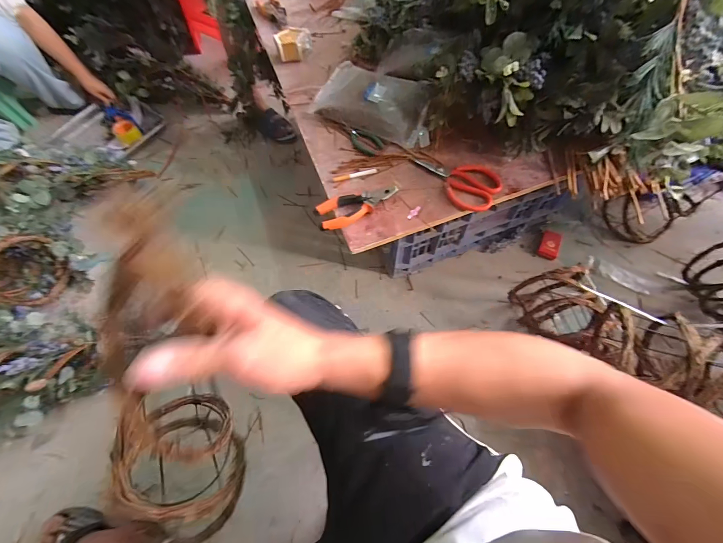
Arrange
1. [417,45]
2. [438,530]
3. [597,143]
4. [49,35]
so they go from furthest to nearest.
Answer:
[49,35] → [417,45] → [597,143] → [438,530]

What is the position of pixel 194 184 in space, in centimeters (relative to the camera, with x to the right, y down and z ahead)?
(-61.5, -31.9, 119.1)

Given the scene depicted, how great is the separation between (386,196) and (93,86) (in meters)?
1.413

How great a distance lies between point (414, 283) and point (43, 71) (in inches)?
58.83

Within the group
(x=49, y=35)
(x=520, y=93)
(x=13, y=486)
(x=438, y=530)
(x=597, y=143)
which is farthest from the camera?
(x=49, y=35)

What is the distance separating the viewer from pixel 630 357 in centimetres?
53.4

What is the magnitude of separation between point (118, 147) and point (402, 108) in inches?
45.65

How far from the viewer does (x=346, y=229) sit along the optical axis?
0.577m

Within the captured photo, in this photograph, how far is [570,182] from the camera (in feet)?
1.934

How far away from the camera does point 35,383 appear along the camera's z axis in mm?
786

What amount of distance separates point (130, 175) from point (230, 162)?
342 millimetres

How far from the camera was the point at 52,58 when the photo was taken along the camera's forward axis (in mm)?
1169

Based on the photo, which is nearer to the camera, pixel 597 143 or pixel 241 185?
pixel 597 143

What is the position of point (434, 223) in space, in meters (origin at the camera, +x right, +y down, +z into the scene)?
(0.133, -0.088, 0.586)

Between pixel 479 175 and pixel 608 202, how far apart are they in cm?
75.6

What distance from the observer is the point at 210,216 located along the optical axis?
1126mm

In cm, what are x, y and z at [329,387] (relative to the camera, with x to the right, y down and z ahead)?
(-2.6, 9.6, 26.8)

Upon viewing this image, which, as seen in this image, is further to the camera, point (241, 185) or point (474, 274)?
point (241, 185)

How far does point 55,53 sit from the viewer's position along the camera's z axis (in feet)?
3.829

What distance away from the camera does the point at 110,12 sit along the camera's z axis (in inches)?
48.86

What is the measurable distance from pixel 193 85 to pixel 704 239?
1.858m

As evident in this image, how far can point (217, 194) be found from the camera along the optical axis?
3.828ft

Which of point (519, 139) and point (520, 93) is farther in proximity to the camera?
point (519, 139)
